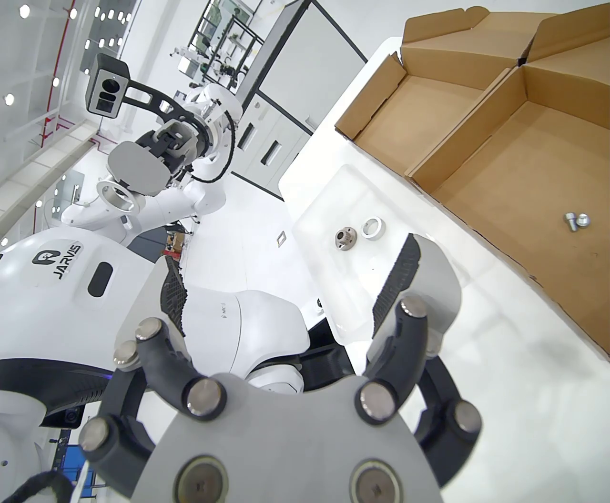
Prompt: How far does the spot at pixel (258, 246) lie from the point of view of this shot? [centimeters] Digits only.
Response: 242

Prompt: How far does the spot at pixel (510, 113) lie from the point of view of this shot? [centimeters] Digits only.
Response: 32

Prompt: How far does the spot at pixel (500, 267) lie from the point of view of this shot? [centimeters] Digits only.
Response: 28

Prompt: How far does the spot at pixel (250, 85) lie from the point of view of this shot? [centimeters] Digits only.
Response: 90

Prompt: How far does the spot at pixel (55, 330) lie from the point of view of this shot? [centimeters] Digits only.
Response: 29

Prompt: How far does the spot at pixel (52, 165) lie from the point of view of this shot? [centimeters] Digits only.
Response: 466

